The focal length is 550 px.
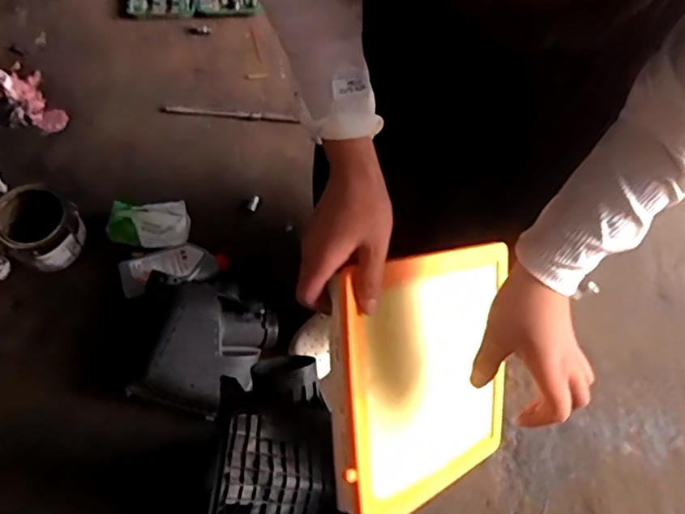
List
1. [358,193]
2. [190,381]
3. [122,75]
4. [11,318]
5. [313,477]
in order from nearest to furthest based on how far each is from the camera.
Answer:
[358,193] → [313,477] → [190,381] → [11,318] → [122,75]

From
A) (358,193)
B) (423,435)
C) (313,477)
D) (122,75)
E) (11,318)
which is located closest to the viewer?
(358,193)

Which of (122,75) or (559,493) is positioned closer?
(559,493)

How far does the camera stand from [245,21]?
4.971 ft

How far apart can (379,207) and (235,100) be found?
1.10m

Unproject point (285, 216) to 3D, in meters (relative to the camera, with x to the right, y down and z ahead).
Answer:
(-0.139, -0.099, 1.326)

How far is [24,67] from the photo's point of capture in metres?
1.41

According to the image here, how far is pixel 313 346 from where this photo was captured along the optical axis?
115.7 cm

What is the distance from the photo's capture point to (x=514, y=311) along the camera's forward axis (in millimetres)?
435

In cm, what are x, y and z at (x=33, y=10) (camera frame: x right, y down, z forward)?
(-86.9, -69.3, 148.5)

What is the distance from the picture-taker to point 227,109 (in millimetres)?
1430

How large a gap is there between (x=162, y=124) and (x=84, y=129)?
0.660 feet

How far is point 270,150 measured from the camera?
4.537 feet

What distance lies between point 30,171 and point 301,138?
68.9 cm

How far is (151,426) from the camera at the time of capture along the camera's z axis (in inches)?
43.49

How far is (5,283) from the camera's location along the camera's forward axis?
1.19m

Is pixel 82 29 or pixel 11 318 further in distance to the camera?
pixel 82 29

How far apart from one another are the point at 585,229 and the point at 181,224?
39.29 inches

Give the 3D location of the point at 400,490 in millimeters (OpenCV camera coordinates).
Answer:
(54, 221, 524)

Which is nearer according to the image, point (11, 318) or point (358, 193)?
point (358, 193)

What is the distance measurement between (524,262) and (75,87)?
137.7 centimetres

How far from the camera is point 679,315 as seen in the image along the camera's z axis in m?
1.36

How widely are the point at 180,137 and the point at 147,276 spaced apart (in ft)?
1.37
